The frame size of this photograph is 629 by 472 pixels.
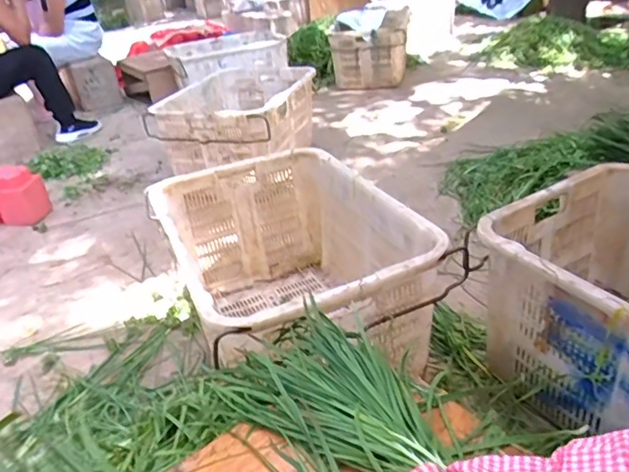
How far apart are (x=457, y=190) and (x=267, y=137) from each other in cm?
64.5

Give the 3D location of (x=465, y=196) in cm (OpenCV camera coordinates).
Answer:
(48.7, -12.7, 169.0)

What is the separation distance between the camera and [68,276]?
1.533 metres

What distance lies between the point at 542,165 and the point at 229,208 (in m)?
0.902

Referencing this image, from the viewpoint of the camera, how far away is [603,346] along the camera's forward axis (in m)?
0.781

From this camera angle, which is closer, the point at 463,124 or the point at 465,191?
the point at 465,191

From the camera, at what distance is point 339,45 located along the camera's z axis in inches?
102.99

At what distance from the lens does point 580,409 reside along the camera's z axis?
871mm

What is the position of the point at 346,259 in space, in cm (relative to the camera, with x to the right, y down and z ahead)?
(8.0, 6.0, 132.0)

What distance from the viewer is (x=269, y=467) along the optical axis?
0.624m

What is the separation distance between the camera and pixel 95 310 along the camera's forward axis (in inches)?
53.85

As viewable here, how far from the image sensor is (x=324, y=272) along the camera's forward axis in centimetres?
144.8

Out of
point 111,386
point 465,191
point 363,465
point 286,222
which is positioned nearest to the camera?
point 363,465

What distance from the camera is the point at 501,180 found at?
5.227 ft

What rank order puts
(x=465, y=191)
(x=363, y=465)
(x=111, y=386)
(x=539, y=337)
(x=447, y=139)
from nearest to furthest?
(x=363, y=465), (x=539, y=337), (x=111, y=386), (x=465, y=191), (x=447, y=139)

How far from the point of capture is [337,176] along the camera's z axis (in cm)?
122.7

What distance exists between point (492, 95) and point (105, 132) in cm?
181.8

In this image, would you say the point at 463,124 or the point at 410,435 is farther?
the point at 463,124

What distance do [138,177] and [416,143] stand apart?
110.5 centimetres

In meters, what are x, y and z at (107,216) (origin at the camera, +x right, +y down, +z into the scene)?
(-0.720, -0.066, 1.819)

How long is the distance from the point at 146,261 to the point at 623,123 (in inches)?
52.47

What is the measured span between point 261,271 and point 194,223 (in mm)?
228

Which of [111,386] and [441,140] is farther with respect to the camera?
[441,140]
